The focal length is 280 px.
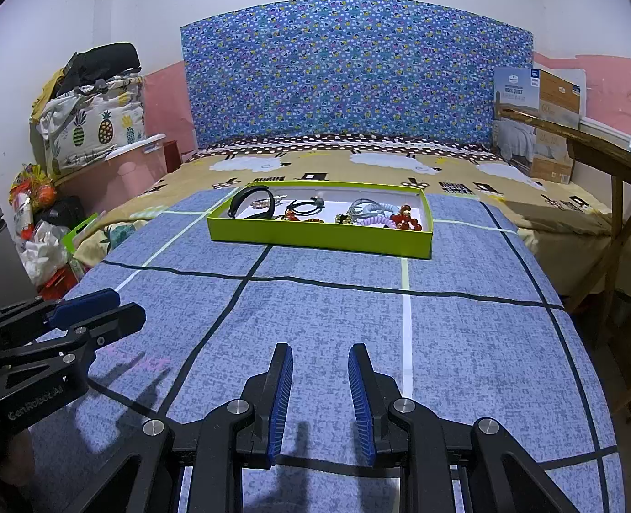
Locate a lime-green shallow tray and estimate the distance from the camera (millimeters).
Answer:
(320, 243), 322 millimeters

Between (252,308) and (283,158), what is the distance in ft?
3.125

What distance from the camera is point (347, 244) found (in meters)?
0.314

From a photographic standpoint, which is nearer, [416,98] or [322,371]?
[322,371]

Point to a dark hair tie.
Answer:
[304, 206]

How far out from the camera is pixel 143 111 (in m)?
1.005

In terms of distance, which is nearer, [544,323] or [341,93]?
[544,323]

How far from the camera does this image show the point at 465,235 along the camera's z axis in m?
0.341

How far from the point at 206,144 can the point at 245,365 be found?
1607mm

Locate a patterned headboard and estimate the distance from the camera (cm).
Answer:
(357, 66), 118.5 cm

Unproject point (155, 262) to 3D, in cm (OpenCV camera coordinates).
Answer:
(-20.7, 0.3, 32.3)

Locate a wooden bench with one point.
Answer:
(616,167)

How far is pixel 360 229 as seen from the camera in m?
0.300

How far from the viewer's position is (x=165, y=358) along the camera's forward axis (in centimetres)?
19.1

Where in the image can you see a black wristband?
(252, 200)

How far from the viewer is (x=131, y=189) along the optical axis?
961 mm

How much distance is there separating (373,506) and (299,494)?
39 mm

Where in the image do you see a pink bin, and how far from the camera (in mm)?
[129,167], 924 mm

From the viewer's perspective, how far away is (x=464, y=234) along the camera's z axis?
1.119 ft

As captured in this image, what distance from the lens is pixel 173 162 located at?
131.7 centimetres

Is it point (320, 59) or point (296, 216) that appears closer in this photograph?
point (296, 216)

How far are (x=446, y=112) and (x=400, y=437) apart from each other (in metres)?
1.582

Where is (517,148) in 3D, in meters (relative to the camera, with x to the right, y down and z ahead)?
(0.946, -0.538, 1.006)
